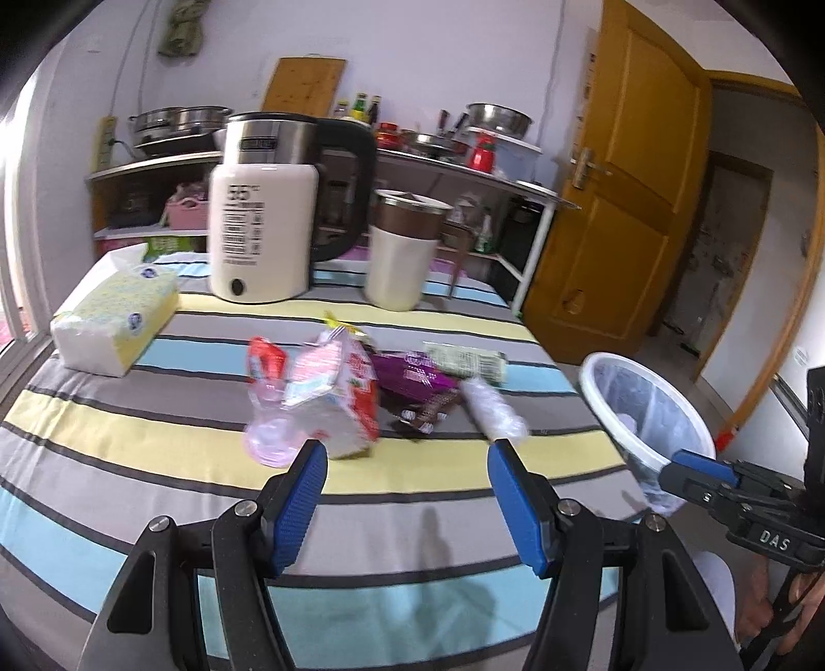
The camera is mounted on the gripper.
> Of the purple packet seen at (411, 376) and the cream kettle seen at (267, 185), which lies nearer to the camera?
The purple packet.
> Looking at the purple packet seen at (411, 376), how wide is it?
Roughly 0.035 m.
